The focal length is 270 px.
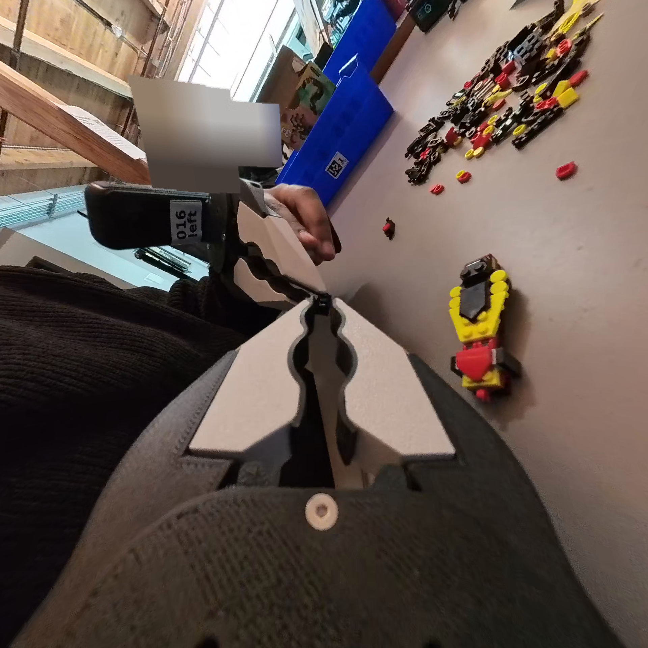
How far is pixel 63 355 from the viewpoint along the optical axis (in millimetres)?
210

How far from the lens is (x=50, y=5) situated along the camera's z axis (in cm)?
286.9

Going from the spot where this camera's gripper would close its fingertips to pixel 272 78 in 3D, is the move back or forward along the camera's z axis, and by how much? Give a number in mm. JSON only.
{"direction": "forward", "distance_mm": 418}

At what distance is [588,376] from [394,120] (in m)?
0.519

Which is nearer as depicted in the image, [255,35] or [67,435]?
[67,435]

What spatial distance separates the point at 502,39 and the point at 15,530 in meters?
0.558

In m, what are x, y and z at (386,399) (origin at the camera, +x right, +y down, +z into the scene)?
(0.018, 0.021, 0.077)

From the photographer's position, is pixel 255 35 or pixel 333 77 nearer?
pixel 333 77

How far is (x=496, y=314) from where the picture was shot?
13.6cm

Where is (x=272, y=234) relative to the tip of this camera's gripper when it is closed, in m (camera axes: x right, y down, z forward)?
(-0.033, -0.042, 0.019)

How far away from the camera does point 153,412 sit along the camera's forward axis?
0.223 meters

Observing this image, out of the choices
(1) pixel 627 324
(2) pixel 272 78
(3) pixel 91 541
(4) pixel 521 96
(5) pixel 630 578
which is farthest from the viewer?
(2) pixel 272 78

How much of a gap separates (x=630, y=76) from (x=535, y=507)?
23.9 centimetres

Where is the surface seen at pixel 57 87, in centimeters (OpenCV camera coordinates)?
(-336.3, -298.8, 343.6)

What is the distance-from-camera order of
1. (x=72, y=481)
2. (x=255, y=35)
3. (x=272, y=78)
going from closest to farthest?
(x=72, y=481) < (x=272, y=78) < (x=255, y=35)

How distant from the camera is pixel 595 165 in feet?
0.478

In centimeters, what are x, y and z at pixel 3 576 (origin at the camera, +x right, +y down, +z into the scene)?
(-15.4, 12.2, 13.1)

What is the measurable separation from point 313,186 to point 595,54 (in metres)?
0.432

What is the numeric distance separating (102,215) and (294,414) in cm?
20.4

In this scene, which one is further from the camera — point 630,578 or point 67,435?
point 67,435

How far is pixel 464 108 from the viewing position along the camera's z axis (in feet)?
0.898

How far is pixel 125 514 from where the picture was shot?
2.08 inches

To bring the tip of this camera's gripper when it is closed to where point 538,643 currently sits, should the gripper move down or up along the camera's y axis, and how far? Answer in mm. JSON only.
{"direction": "down", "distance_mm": 58}

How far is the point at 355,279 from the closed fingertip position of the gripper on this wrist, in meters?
0.170

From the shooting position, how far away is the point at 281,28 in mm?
4525

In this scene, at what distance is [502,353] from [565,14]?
30.0cm

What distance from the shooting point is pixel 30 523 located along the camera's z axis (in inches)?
5.72
